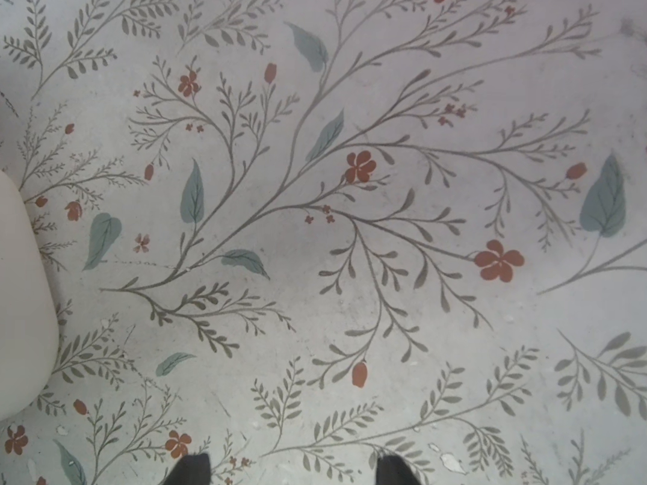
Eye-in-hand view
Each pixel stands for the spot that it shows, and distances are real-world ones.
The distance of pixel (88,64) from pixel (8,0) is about 8.0 centimeters.
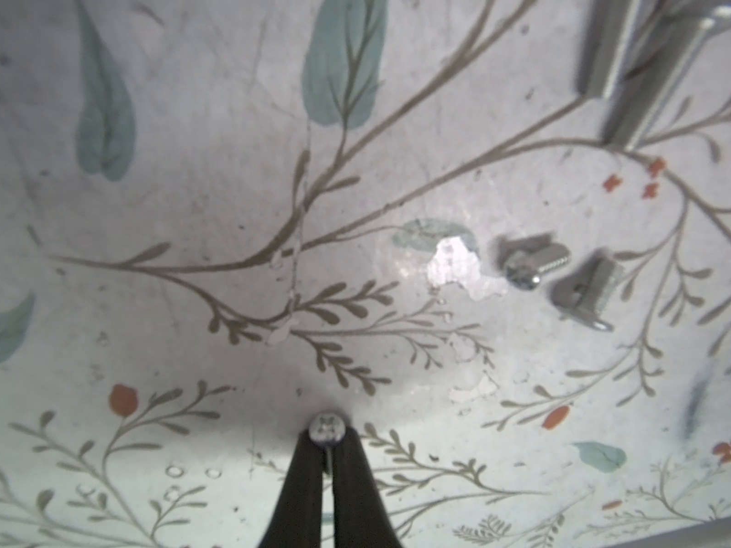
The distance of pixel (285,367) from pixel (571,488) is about 12.7 centimeters.
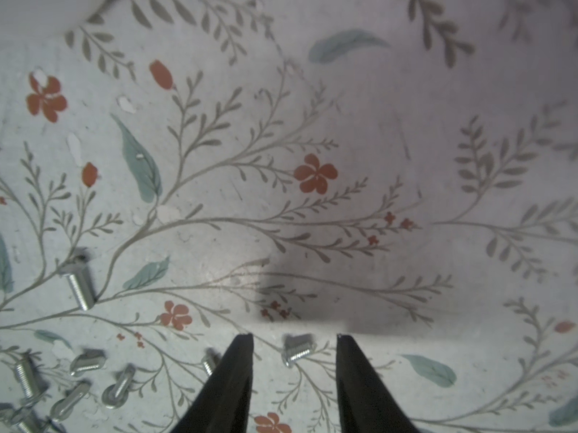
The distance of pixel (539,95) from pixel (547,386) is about 11.0 centimeters.
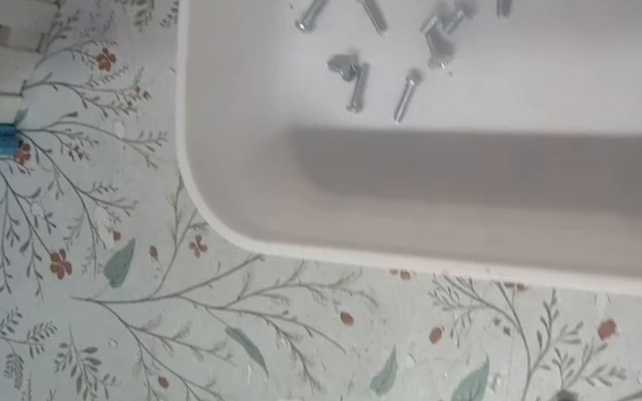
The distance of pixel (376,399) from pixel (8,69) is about 30.9 centimeters.
